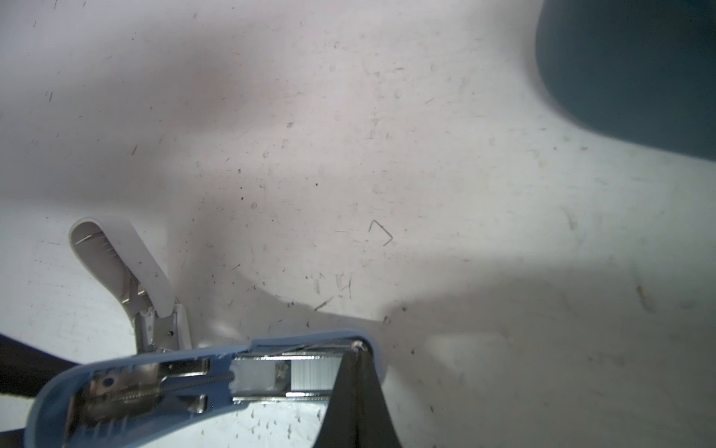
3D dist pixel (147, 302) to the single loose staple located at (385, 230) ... 0.13 m
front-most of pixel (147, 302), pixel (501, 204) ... pixel (501, 204)
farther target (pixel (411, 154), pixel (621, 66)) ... pixel (411, 154)
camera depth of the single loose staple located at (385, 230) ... 0.12 m
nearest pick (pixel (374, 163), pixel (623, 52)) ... pixel (623, 52)
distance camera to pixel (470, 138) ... 0.11 m
